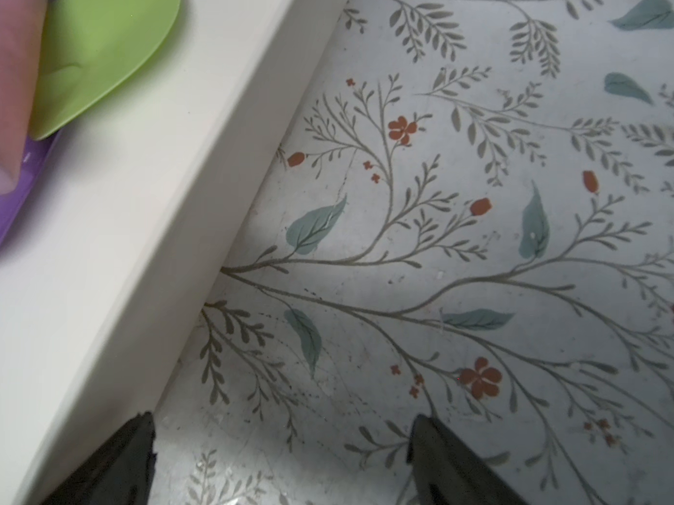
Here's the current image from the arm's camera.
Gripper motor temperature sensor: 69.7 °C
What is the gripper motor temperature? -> The gripper motor temperature is 69.7 °C.
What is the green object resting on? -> A white surface
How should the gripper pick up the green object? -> Grip its thin edge gently
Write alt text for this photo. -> A gripper hovers over a floral-patterned surface beside a raised white ledge holding colorful objects.
Kindly provide the distance between pixel 0,424 and the point at 107,40. A rough figure will do. -> 133 millimetres
